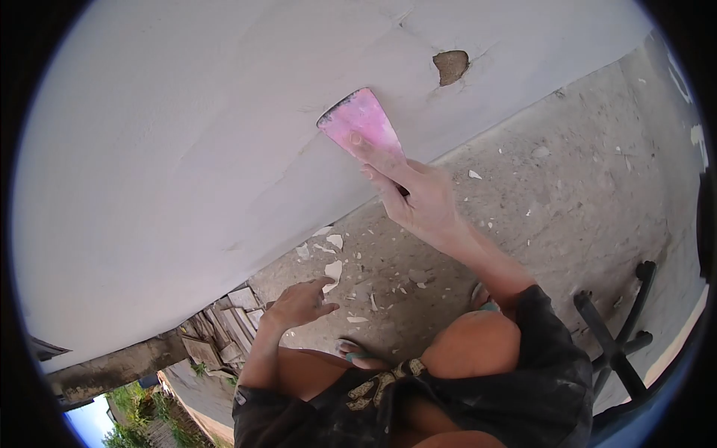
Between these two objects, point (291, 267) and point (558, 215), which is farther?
point (291, 267)

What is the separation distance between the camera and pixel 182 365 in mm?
1287

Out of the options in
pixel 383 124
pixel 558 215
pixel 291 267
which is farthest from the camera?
pixel 291 267

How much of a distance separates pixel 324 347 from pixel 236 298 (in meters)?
0.436

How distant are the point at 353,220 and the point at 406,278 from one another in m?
0.203

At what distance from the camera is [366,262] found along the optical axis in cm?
60.0

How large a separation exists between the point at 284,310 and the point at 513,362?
0.321 m

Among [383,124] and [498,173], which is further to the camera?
[498,173]

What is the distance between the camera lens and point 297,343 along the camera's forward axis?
2.465 feet

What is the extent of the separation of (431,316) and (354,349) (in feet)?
0.852

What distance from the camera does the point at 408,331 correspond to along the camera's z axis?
58.9 centimetres

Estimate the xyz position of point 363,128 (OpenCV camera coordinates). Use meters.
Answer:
(-0.001, -0.077, 0.171)

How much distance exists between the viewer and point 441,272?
53.2cm

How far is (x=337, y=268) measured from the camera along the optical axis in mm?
629

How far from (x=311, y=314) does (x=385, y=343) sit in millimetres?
359

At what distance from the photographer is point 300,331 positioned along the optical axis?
2.398ft

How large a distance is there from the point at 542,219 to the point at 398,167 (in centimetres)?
46.5

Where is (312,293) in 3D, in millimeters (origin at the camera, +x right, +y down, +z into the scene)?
(-90, 116, 373)

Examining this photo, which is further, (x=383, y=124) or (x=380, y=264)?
(x=380, y=264)

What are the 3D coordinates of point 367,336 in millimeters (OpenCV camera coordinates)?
(6, 336, 634)

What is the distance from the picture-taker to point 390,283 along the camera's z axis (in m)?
0.582

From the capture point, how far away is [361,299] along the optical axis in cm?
62.0

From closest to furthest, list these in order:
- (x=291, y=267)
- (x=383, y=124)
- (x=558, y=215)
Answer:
(x=383, y=124)
(x=558, y=215)
(x=291, y=267)
